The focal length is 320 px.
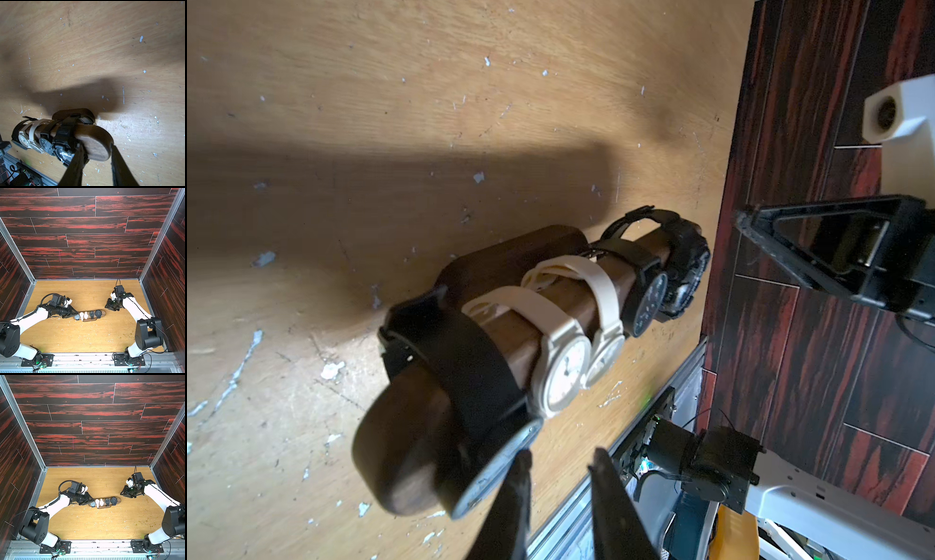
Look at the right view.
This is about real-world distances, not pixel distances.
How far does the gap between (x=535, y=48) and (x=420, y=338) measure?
0.185 m

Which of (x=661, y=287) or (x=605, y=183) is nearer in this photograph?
(x=661, y=287)

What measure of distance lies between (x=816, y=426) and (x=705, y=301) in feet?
0.972

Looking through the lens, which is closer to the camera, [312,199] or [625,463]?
[312,199]

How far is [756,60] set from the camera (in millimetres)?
569

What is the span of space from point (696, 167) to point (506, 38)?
0.368 m

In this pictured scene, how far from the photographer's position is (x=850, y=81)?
0.502m

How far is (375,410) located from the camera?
0.301 ft

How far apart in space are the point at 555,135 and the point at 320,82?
0.467 feet

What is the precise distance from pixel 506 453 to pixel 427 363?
3.6 cm

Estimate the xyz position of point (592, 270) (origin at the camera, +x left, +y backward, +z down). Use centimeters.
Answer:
(-1.5, -15.0, -0.4)

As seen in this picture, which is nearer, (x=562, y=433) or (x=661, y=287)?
(x=661, y=287)

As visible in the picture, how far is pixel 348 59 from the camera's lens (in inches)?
5.02

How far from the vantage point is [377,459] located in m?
0.087

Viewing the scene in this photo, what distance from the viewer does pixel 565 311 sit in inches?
5.30

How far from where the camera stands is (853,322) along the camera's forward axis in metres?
0.555

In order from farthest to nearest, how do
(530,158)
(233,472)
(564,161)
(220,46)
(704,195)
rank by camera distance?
(704,195), (564,161), (530,158), (233,472), (220,46)

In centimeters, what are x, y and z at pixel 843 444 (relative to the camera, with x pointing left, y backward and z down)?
(-52.8, -60.0, 28.7)

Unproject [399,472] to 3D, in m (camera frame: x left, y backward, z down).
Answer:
(0.044, -0.086, 0.050)

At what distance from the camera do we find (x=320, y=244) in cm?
13.2

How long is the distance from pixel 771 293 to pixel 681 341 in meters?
0.203

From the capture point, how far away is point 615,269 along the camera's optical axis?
0.554ft

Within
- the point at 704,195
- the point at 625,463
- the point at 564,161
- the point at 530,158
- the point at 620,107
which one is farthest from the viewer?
the point at 704,195
